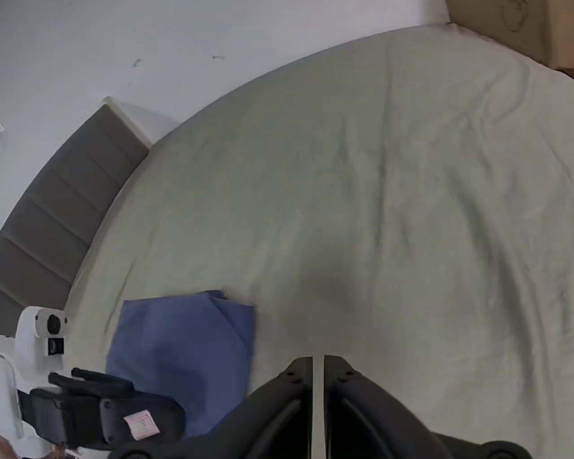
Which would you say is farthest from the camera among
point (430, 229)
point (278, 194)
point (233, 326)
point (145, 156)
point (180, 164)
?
point (145, 156)

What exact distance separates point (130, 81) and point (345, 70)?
1017 mm

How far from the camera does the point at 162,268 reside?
39.2 centimetres

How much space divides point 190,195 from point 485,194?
1.619 feet

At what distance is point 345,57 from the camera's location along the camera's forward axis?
0.64 meters

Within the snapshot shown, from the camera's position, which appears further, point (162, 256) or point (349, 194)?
point (162, 256)

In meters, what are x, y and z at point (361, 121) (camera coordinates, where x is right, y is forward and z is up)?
(0.112, 0.370, 0.173)

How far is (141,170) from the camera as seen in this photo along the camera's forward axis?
93.8 centimetres

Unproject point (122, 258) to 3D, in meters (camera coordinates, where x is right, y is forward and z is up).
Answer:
(-0.389, 0.520, -0.057)

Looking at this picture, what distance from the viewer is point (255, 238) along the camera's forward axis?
0.32 m

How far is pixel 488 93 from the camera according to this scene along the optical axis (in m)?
0.28

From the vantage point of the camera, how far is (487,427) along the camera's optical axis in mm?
95

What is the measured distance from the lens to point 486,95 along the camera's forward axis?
28.3cm

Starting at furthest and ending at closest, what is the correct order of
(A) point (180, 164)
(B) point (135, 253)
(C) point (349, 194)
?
(A) point (180, 164) > (B) point (135, 253) > (C) point (349, 194)

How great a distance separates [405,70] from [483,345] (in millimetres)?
527

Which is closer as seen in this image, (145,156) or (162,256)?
(162,256)

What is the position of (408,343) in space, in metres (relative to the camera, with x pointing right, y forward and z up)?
(0.090, 0.162, -0.085)

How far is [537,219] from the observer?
0.15 metres

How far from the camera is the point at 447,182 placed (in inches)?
8.99

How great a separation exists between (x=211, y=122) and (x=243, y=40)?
401mm

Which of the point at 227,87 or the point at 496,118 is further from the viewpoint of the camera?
the point at 227,87

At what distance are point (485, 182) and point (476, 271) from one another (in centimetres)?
10.6

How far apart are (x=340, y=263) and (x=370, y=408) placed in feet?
0.58
